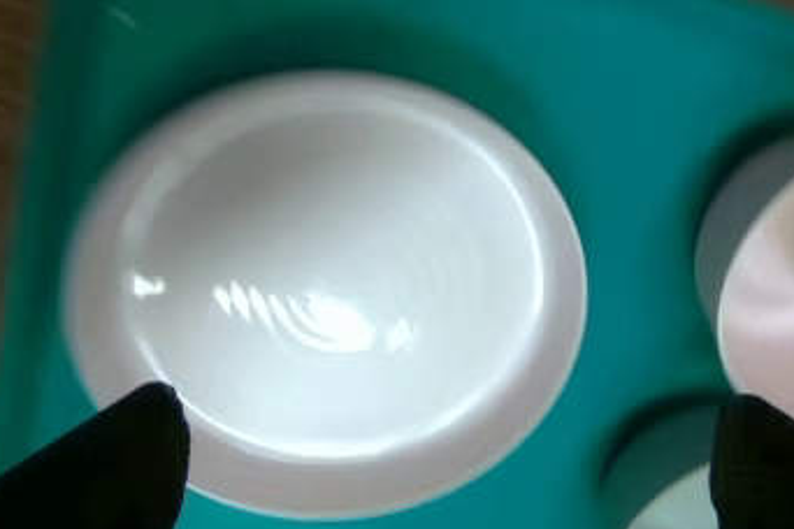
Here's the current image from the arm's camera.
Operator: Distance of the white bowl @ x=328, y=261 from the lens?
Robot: around 28 cm
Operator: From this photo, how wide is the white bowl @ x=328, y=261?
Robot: around 19 cm
